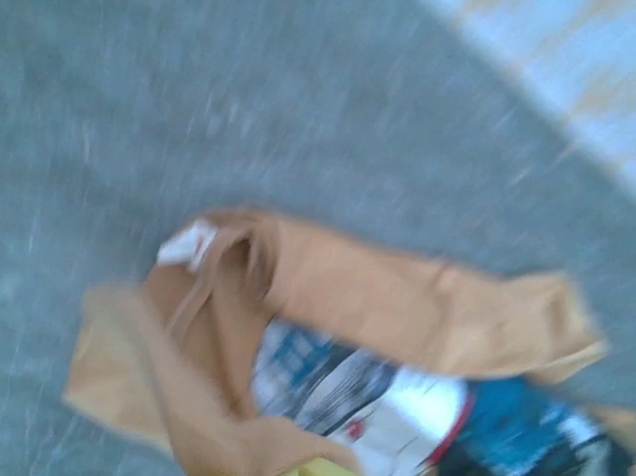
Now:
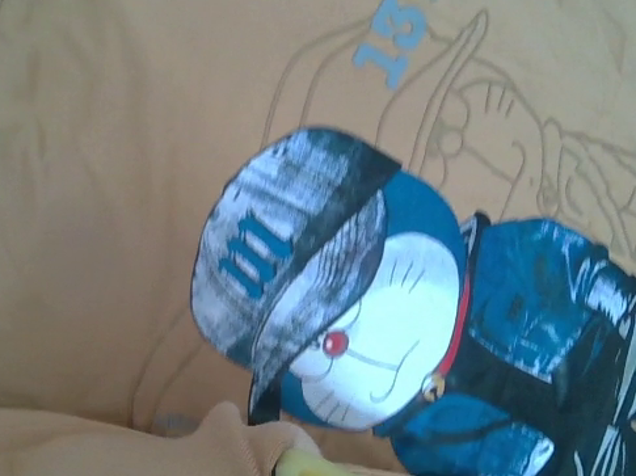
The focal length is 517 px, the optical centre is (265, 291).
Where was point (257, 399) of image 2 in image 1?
out of view
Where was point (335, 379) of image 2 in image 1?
out of view
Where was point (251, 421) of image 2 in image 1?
out of view
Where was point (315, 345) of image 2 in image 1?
hidden
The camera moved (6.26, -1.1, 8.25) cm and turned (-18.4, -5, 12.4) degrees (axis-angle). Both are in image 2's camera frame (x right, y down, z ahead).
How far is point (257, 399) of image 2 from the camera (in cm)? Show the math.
In image 1: out of view, so can't triangulate
Depth by eye ≈ 26.3 cm
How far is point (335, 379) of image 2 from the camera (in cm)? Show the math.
In image 1: out of view, so can't triangulate
Depth by eye ≈ 27.2 cm
